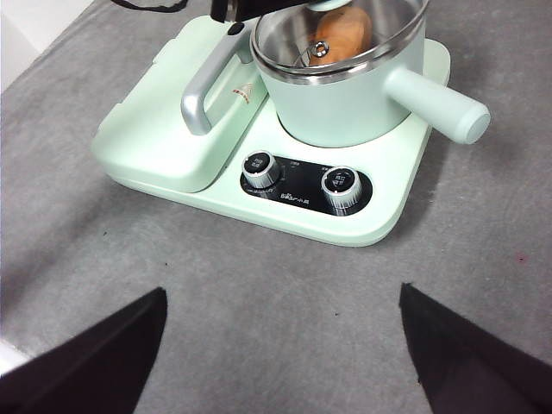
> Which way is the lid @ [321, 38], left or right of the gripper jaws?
right
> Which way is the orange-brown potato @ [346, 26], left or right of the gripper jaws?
right
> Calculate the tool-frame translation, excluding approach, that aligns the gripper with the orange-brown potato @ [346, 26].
right 5.6 cm and up 9.5 cm
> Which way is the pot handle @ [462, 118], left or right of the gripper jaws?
right
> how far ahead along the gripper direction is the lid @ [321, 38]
27.7 cm
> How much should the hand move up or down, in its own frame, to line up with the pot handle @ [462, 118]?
up 3.0 cm
